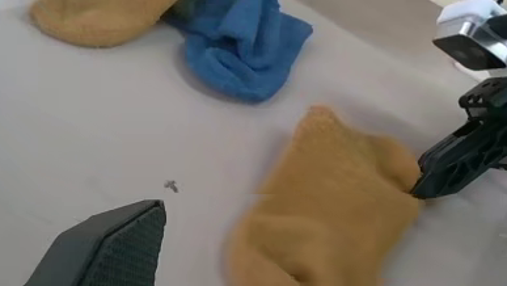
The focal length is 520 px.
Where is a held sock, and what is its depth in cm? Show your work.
Pixel: (324, 218)
Endpoints: (256, 190), (388, 258)
Span in the image = sqrt((388 - 256)^2 + (258 - 190)^2) = 148 px
Actual span ≈ 8.1 cm
Distance from the camera = focal length * actual span / span in the image = 520 * 8.1 / 148 = 28.5 cm
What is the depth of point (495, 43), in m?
0.32
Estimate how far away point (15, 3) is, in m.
0.34
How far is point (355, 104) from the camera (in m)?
0.39
